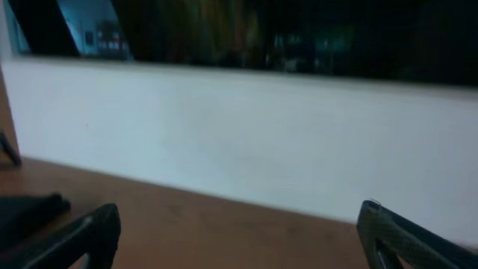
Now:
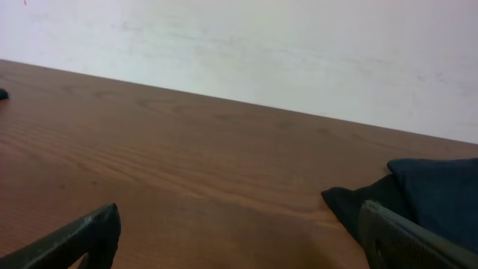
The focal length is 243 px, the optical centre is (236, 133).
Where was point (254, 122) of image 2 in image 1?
[266, 228]
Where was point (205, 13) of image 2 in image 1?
[225, 137]
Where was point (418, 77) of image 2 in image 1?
[405, 187]
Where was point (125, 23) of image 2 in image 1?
[162, 142]
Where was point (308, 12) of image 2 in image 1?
[306, 138]
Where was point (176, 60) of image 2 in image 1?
[201, 170]
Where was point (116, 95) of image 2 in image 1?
[151, 201]
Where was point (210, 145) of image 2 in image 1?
[229, 255]
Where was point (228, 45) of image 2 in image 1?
[243, 160]
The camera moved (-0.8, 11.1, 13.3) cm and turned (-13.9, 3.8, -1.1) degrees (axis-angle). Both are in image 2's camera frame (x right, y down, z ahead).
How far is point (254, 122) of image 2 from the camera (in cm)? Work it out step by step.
Match in image 1: (266, 228)
Lens distortion: small
Corrected for the turn = (266, 228) rotated by (13.9, -3.8, 1.1) degrees = (247, 165)
Parallax in y = 165 − 122 = 43 px
Pixels from centre = 165 − 133 = 32 px
Depth = (focal length × move down − pixels from centre × move ahead) / parallax = (243 × 11.1 − 32 × 13.3) / 43 = (2697.3 − 425.6) / 43 = 2271.7 / 43 = 52.8 cm
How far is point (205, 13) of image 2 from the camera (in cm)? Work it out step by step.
Match in image 1: (225, 137)
Lens distortion: small
Corrected for the turn = (225, 137) rotated by (13.9, -3.8, 1.1) degrees = (209, 77)
Parallax in y = 77 − 13 = 64 px
Pixels from centre = 77 − 133 = -56 px
Depth = (focal length × move down − pixels from centre × move ahead) / parallax = (243 × 11.1 − (-56) × 13.3) / 64 = (2697.3 − (-744.8)) / 64 = 3442.1 / 64 = 53.8 cm
